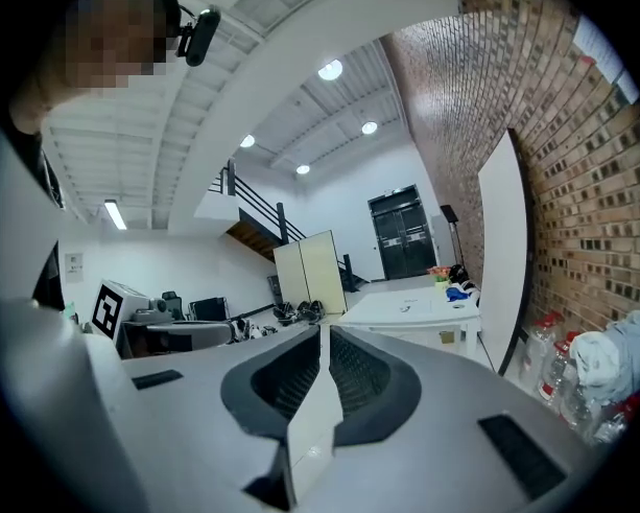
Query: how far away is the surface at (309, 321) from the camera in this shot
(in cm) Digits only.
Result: 316.1
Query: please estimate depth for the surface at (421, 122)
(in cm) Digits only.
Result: 263.4
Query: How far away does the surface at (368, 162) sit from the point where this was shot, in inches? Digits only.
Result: 225.2
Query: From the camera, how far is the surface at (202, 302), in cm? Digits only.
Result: 321.2
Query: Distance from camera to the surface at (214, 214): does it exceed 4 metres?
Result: no
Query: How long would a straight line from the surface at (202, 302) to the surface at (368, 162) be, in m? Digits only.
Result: 7.351
